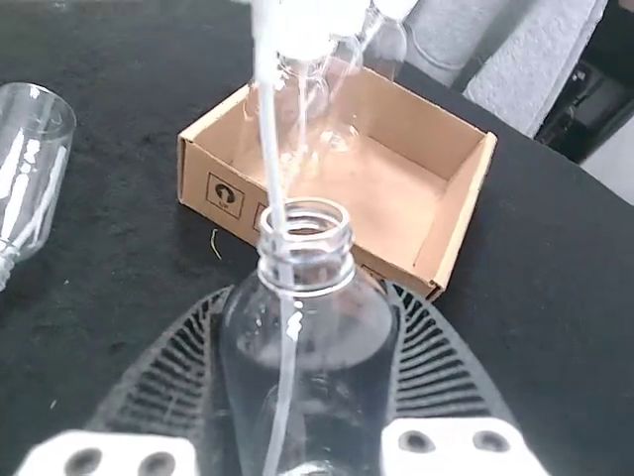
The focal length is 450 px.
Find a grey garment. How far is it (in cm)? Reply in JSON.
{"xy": [518, 83], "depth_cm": 54.4}
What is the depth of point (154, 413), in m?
0.09
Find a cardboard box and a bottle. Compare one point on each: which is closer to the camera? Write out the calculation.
Cardboard box: pixel (408, 183), depth ≈ 34.2 cm
Bottle: pixel (344, 326), depth ≈ 11.0 cm
Compare the depths: 11.0 < 34.2
Answer: bottle
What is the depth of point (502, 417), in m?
0.09
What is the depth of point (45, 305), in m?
0.21
